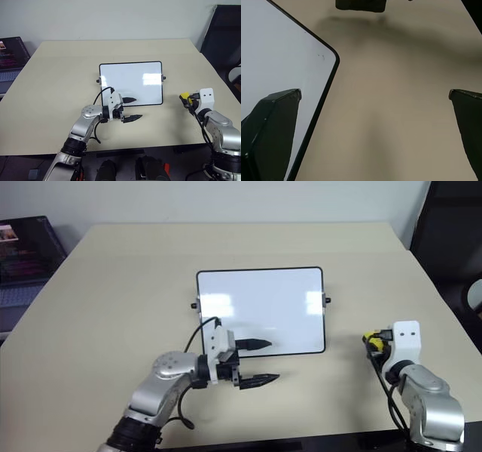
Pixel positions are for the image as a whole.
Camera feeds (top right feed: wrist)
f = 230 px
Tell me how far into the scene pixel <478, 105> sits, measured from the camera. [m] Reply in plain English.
Looking through the camera, pixel <478, 105> is about 0.083 m away.

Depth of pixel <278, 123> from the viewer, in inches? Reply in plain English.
The camera sees pixel <278, 123> at a depth of 3.0 in.

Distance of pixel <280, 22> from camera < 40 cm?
Yes.

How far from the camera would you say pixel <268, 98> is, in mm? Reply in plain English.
The camera is separated from pixel <268, 98> by 81 mm.

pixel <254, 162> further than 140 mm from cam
No.

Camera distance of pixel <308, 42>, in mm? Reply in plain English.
The camera is separated from pixel <308, 42> by 204 mm.

